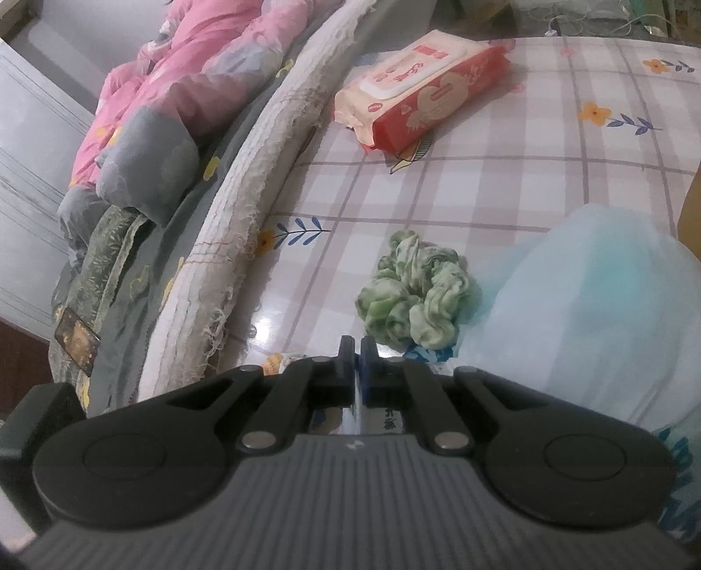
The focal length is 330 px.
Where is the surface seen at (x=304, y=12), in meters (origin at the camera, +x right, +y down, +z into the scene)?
(-0.123, -0.627, 0.601)

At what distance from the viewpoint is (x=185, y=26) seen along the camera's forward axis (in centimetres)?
89.8

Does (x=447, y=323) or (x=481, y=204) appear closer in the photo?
(x=447, y=323)

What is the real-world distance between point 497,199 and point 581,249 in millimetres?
151

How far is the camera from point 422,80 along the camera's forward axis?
0.280m

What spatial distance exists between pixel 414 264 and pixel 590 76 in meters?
0.298

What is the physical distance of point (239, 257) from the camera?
32.2 cm

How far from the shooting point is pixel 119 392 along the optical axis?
295 millimetres

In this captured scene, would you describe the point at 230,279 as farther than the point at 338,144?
No

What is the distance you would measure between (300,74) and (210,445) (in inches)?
19.61

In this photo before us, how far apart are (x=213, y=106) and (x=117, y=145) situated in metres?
0.182

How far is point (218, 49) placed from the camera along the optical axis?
881 mm

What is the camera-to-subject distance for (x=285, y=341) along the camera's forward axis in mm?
293

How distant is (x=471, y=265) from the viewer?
23.2cm

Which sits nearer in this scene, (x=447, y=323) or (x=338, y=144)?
(x=447, y=323)

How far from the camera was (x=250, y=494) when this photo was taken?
0.131ft

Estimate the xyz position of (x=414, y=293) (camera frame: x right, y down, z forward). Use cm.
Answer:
(4.1, 1.6, 22.1)

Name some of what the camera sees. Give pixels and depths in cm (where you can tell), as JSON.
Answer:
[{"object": "green crumpled cloth", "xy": [416, 307], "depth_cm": 20.3}, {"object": "pink quilt", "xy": [184, 79], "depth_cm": 43.4}, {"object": "pale plastic bag", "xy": [592, 316], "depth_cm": 8.6}, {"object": "tissue pack", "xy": [390, 421]}]
